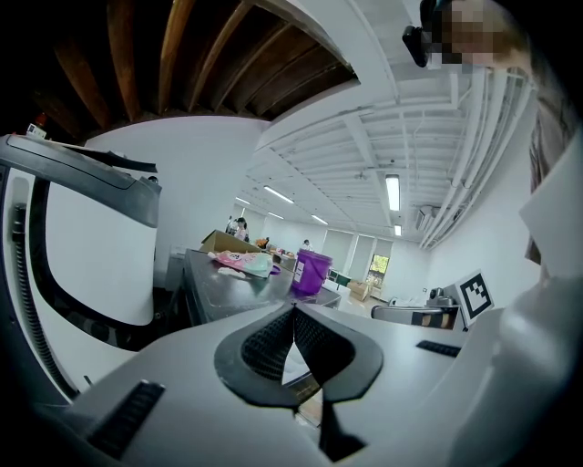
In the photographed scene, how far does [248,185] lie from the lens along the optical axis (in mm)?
4024

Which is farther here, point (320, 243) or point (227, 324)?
point (320, 243)

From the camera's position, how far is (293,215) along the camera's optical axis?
17.336 feet

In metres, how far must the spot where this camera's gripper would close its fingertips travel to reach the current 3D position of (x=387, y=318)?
0.146

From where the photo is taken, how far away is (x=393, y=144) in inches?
52.75

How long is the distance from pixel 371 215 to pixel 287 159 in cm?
283.3

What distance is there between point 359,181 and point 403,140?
46.74 inches

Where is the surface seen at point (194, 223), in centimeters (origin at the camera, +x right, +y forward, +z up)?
(-100.6, 126.7, 12.1)

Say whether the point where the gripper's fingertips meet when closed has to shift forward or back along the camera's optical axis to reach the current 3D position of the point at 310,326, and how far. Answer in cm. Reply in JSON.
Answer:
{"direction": "back", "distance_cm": 2.6}

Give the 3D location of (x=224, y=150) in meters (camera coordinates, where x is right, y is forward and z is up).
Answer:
(-0.736, 1.307, 0.930)

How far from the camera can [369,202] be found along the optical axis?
9.787 feet

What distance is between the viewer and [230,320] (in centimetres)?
7.7

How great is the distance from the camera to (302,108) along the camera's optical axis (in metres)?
1.126

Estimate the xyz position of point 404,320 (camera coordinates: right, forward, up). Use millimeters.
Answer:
(154, 136, -116)

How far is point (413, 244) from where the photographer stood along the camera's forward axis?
12.203 feet

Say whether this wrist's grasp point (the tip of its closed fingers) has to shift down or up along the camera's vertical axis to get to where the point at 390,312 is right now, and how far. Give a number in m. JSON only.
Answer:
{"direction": "down", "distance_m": 0.055}

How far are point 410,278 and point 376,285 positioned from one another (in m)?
1.167

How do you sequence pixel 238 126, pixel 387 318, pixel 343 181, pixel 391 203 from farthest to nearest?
pixel 343 181
pixel 391 203
pixel 238 126
pixel 387 318

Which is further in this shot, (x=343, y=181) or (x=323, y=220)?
(x=323, y=220)

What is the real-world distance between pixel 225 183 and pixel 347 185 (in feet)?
7.780

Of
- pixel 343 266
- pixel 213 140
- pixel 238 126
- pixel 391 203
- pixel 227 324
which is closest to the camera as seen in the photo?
pixel 227 324

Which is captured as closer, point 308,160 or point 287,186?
point 308,160

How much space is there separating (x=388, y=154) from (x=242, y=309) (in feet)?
7.670

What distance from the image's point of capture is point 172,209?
106.5 cm

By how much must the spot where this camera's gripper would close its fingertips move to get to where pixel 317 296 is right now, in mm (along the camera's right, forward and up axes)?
(101, 422, -203)

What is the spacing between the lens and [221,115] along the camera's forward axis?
1111mm

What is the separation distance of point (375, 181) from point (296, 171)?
1581mm
